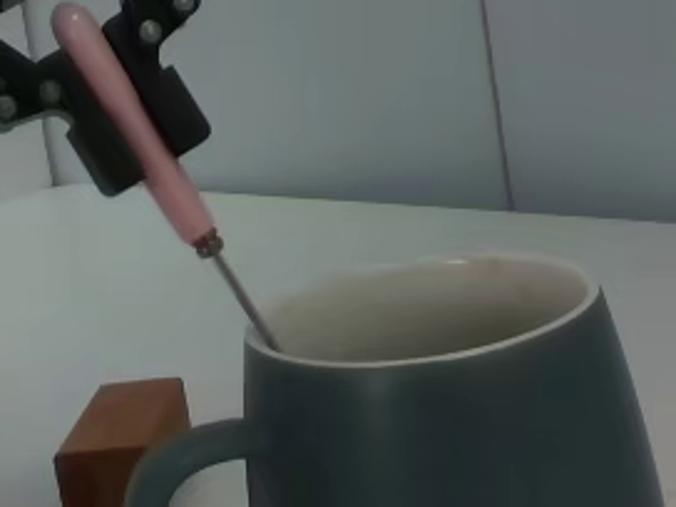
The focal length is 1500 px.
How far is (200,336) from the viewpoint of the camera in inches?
26.43

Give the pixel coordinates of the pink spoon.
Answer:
(135,137)

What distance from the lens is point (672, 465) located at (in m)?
0.47

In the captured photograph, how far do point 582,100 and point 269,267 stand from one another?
0.580 ft

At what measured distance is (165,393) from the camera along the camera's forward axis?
1.709 feet

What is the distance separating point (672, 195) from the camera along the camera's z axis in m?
0.74

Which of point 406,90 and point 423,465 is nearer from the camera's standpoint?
point 423,465

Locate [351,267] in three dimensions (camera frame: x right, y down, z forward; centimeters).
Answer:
(0.7, 0.7, 75.0)

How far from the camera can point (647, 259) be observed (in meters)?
0.69

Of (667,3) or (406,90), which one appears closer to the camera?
(667,3)

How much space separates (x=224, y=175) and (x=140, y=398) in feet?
1.47

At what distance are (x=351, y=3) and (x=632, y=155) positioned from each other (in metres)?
0.19

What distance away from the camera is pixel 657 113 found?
0.73 meters

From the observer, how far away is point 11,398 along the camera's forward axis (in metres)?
0.63

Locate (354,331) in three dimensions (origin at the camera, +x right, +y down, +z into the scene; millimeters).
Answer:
(4, 20, 382)

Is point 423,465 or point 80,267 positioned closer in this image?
point 423,465

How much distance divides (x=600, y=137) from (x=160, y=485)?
1.528 ft

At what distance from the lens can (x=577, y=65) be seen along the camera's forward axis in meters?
0.75
